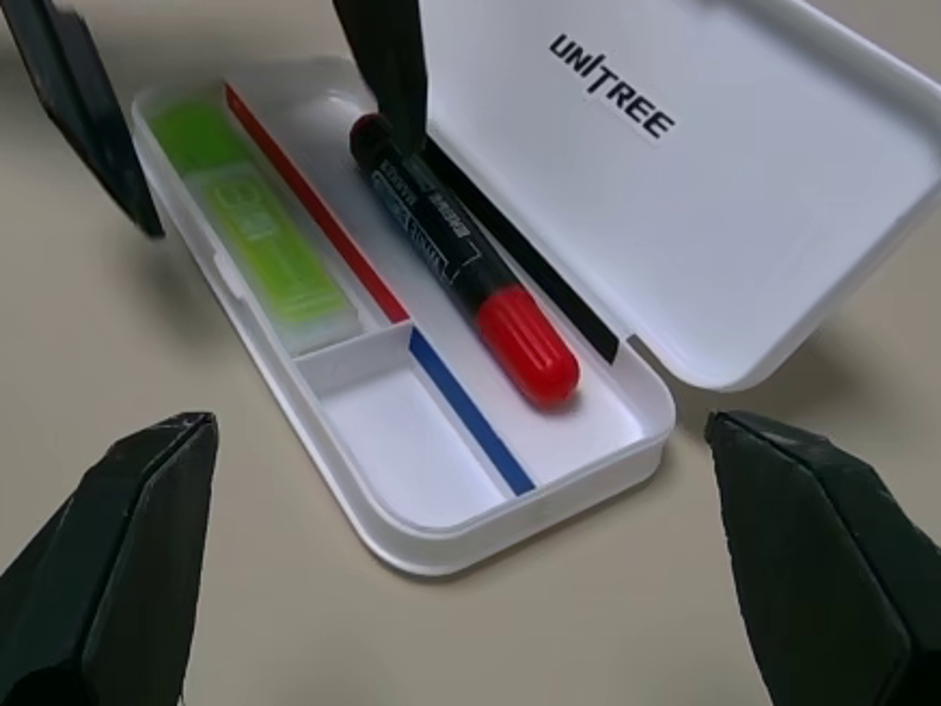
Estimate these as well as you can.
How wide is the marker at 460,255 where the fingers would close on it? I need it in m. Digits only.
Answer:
0.017
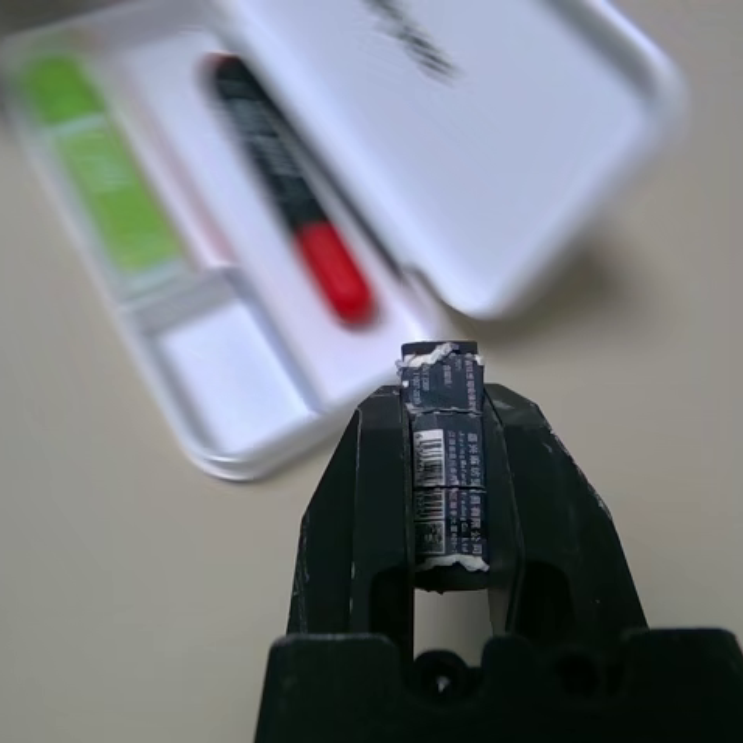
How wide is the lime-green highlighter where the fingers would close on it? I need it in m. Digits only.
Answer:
0.023
